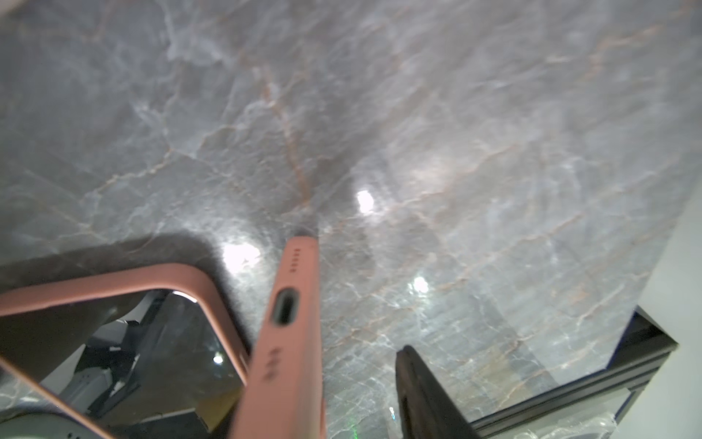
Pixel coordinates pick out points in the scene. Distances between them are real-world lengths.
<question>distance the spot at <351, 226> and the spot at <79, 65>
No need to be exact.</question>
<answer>9 cm.</answer>
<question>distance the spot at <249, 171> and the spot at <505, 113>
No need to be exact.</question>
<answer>9 cm.</answer>
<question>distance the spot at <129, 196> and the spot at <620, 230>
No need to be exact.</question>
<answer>22 cm.</answer>
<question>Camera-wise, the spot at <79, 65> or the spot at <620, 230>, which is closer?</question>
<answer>The spot at <79, 65>.</answer>
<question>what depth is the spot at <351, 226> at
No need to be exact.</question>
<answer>10 cm.</answer>
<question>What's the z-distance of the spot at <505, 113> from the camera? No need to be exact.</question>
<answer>9 cm.</answer>
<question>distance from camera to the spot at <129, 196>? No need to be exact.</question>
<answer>8 cm.</answer>
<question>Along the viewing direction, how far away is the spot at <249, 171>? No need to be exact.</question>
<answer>8 cm.</answer>
